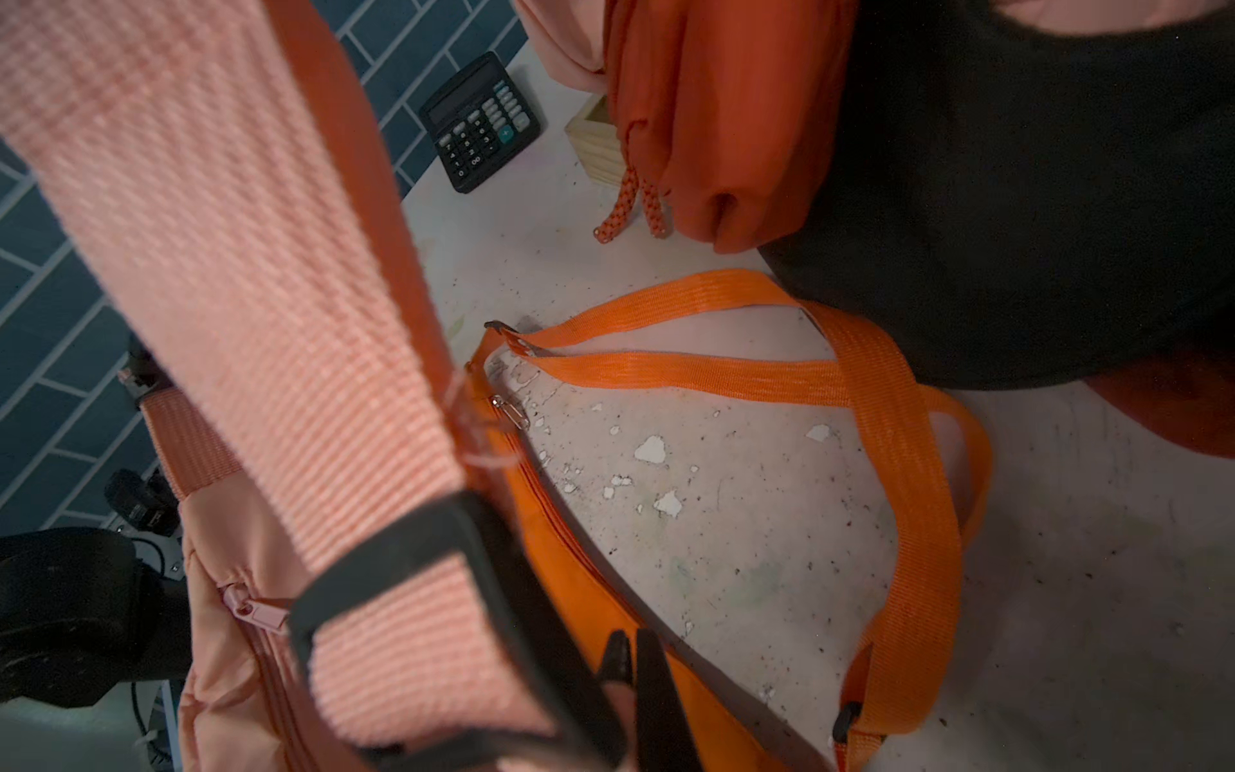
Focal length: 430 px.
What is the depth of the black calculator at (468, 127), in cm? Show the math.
Actual size ~ 11.8 cm
Edge pixels: (437, 149), (520, 92)
Size in pixels = sqrt((520 - 437)**2 + (149 - 92)**2) = 101 px
Distance from the camera = focal length * actual size / size in pixels = 430 * 11.8 / 101 = 50.2 cm
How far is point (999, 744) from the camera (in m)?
0.173
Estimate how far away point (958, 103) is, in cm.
11.5
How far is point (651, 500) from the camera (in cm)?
27.1
